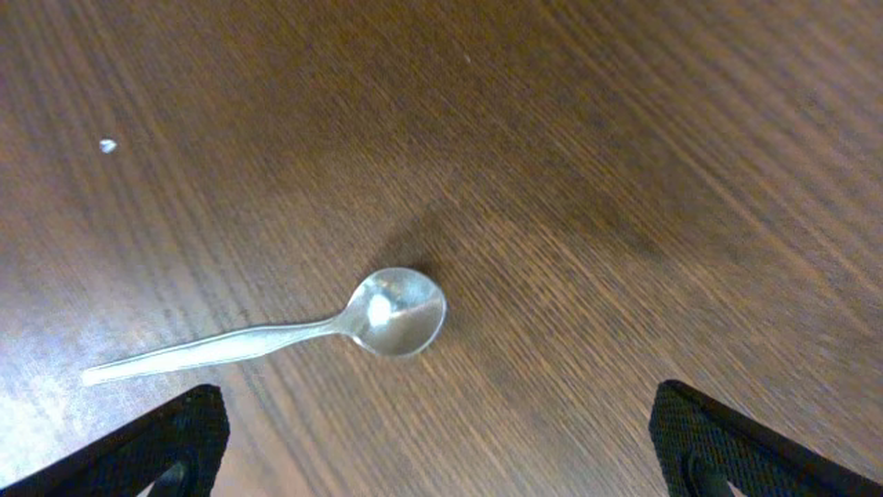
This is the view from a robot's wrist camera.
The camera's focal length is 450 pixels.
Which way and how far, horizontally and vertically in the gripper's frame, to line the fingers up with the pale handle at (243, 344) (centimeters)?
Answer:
6.8 to the left, 2.5 down
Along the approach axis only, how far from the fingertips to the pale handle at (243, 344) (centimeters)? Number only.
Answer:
5.4
